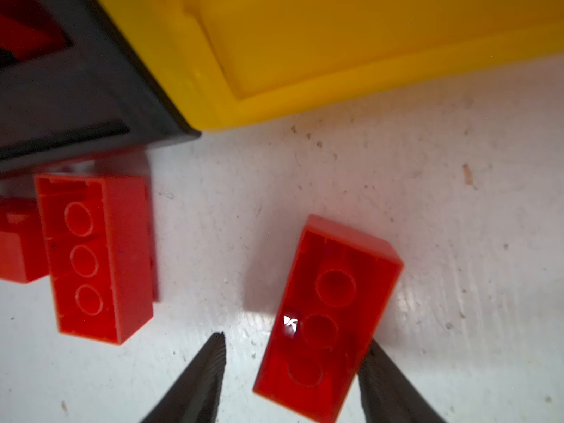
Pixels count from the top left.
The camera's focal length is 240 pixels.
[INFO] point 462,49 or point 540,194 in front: point 462,49
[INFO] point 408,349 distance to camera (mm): 101
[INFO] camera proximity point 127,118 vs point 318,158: point 127,118
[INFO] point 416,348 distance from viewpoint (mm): 100
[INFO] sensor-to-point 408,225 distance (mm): 92
